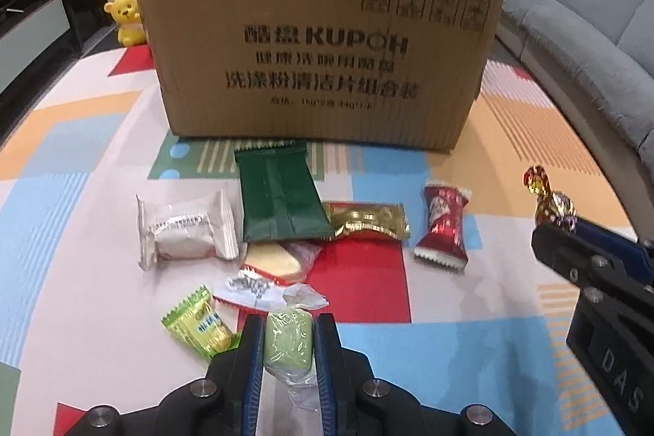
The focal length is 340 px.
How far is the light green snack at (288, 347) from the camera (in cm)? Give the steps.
True size ≈ 2.5 cm
Opposite edges: (288, 308), (288, 378)
Size in the image = 378 - 308 = 70 px
Distance from the camera = focal length · true size / size in the image = 340 · 2.5 / 70 = 12.1 cm
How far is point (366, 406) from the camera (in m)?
0.07
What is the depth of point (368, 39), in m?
0.18
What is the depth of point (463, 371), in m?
0.16
